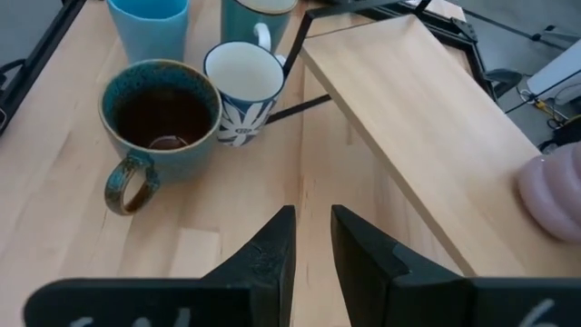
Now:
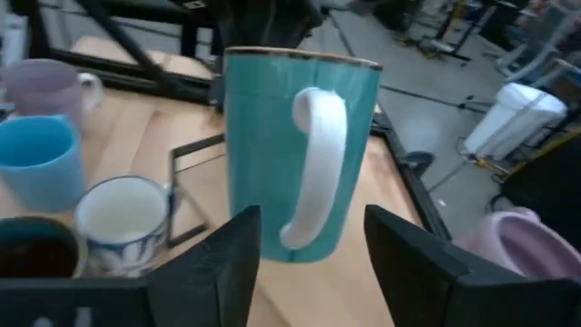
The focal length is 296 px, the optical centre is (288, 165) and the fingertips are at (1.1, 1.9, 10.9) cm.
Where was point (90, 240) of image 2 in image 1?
[220, 92]
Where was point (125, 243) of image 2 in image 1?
[250, 102]
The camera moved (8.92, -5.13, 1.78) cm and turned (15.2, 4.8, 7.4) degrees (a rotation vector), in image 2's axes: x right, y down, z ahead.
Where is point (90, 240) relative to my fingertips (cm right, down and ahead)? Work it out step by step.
Match in image 1: (220, 92)
Lens distortion: small
Corrected for the turn = (220, 92) rotated by (-15.2, -4.8, -7.4) degrees = (192, 182)
Shift in x = 192 - 90 = 102 px
Pixels from centre = 192 - 288 = -96 px
Depth = (focal length * move right - pixels from centre * move ahead) / shift = (296 * 8.92 - (-96) * 1.78) / 102 = (2640.32 - (-170.88)) / 102 = 2811.2 / 102 = 27.6 cm
Right of the camera ≈ -18.8 cm
Down from the camera ≈ 7.0 cm
Offset = (right, down, depth) - fingertips = (-18.8, 7.0, 27.6) - (1.1, 1.9, 10.9) = (-19.9, 5.1, 16.7) cm
Is that point where the fingertips would close? no
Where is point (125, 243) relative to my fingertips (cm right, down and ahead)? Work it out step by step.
Match in image 1: (250, 102)
Lens distortion: small
Corrected for the turn = (250, 102) rotated by (-15.2, -4.8, -7.4) degrees = (223, 188)
Shift in x = 223 - 125 = 98 px
Pixels from centre = 223 - 288 = -65 px
Depth = (focal length * move right - pixels from centre * move ahead) / shift = (296 * 8.92 - (-65) * 1.78) / 98 = (2640.32 - (-115.7)) / 98 = 2756.02 / 98 = 28.1 cm
Right of the camera ≈ -15.6 cm
Down from the camera ≈ 7.5 cm
Offset = (right, down, depth) - fingertips = (-15.6, 7.5, 28.1) - (1.1, 1.9, 10.9) = (-16.7, 5.6, 17.2) cm
Is that point where the fingertips would close? no
